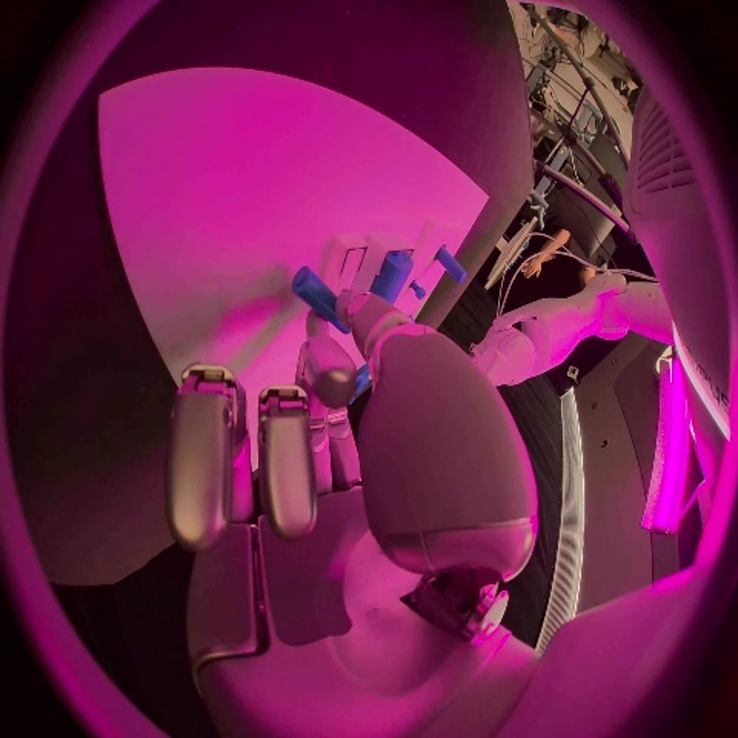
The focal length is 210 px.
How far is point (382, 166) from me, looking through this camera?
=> Close to 0.106 m.
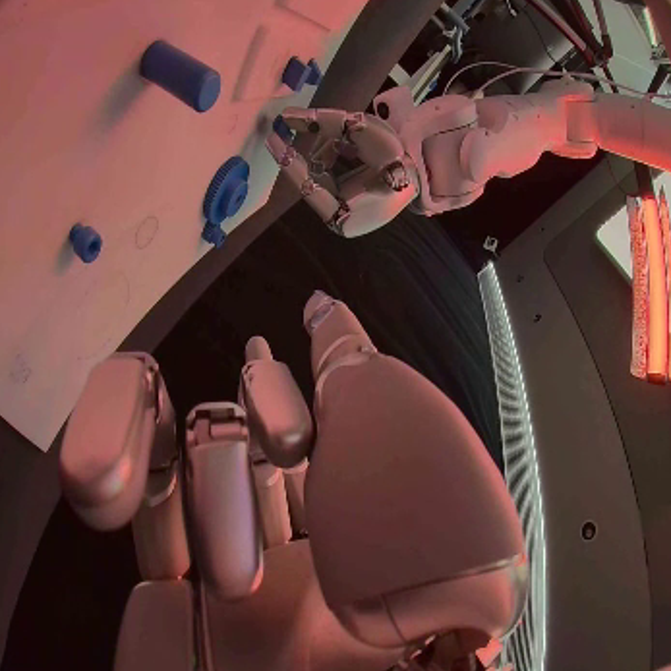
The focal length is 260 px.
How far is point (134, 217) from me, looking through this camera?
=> Close to 0.141 m.
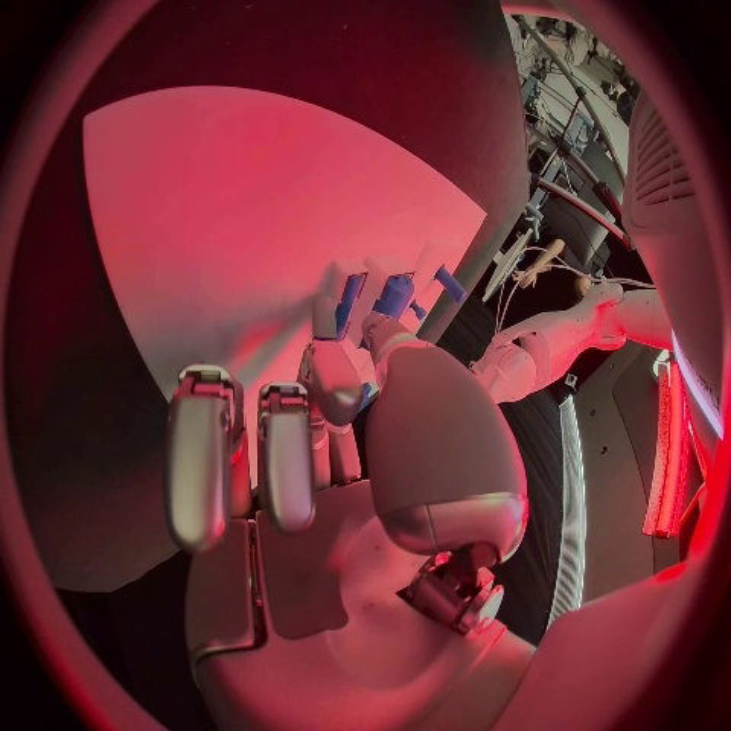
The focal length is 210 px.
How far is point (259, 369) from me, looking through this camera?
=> Close to 0.133 m.
